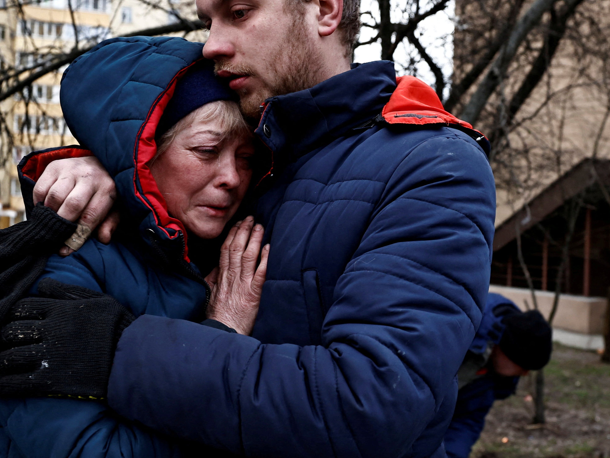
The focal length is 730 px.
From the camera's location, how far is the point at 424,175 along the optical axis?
119 cm

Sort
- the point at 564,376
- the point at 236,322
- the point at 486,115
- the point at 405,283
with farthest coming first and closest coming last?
the point at 564,376, the point at 486,115, the point at 236,322, the point at 405,283

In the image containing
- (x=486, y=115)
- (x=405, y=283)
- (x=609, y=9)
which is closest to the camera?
(x=405, y=283)

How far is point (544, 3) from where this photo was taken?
12.1 ft

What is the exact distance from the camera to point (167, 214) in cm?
132

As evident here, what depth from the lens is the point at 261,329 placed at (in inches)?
51.7

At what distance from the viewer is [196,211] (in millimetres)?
1445

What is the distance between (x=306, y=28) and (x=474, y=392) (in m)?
3.51

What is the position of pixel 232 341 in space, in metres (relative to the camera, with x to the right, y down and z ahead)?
(-0.11, 0.17, 1.08)

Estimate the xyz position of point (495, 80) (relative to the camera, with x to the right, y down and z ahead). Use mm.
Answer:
(1043, -806, 4007)

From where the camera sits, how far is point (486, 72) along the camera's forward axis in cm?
403

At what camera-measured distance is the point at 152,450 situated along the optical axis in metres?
1.10

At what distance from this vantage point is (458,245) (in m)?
1.13

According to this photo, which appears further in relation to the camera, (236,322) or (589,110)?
(589,110)

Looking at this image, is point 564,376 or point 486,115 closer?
point 486,115

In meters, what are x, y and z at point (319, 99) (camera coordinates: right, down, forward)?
(0.03, -0.24, 1.38)

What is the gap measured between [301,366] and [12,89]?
410 cm

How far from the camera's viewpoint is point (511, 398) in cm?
861

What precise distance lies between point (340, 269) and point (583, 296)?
43.2ft

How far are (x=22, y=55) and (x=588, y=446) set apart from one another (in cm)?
582

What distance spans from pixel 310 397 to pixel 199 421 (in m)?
0.17

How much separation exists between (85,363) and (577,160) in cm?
1197

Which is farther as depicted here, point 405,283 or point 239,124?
point 239,124
